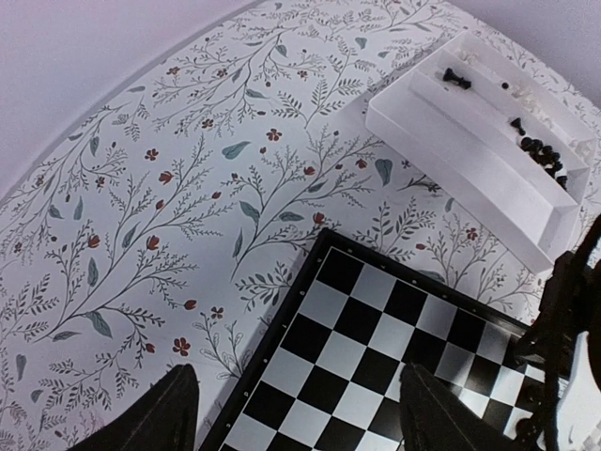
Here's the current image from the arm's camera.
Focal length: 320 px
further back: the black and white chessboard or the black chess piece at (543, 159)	black chess piece
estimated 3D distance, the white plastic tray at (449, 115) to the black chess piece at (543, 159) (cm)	14.4
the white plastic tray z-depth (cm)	35.4
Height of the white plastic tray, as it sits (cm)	3.7
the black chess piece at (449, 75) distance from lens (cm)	37.0
